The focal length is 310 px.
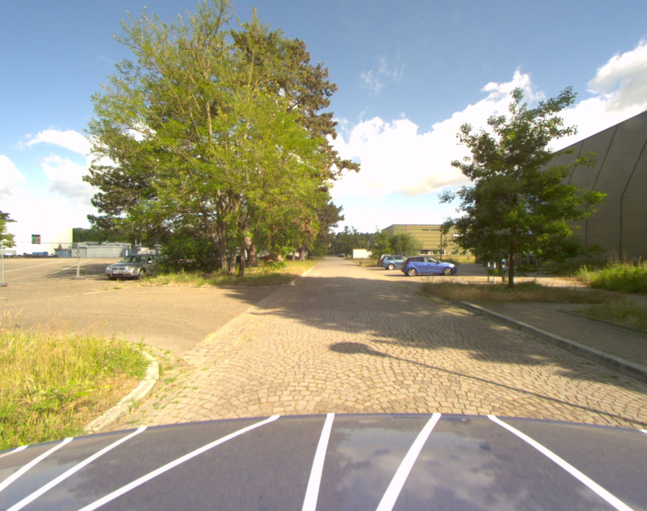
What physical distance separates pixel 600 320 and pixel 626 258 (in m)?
18.7

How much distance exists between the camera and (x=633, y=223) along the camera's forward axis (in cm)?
1927

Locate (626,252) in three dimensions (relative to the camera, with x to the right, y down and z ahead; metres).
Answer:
(19.49, -0.21, 19.66)

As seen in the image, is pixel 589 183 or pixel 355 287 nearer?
pixel 355 287

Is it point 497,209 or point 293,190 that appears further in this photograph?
point 293,190

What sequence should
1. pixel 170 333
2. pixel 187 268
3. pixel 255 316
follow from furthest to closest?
pixel 187 268, pixel 255 316, pixel 170 333

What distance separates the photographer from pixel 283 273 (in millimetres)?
21692

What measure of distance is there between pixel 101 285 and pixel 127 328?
35.8 feet

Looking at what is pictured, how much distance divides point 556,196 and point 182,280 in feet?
51.0

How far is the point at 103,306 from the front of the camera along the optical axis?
974 cm

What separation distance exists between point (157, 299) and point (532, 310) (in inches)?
472

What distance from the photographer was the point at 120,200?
20094 millimetres

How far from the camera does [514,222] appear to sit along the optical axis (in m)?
9.39

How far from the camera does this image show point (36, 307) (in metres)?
9.74

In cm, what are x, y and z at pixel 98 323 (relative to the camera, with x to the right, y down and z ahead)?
(-533, 162, 755)

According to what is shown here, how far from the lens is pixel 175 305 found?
33.0 ft

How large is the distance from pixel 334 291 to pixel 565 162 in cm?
2416

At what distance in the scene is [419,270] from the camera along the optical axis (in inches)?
889

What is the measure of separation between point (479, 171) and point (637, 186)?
14781 millimetres

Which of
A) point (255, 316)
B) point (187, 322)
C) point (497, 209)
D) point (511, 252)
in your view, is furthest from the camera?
point (511, 252)

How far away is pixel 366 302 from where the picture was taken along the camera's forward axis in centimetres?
1052

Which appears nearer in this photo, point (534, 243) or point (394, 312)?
point (394, 312)

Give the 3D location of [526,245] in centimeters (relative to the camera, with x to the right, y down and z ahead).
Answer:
(766, -38, 1163)
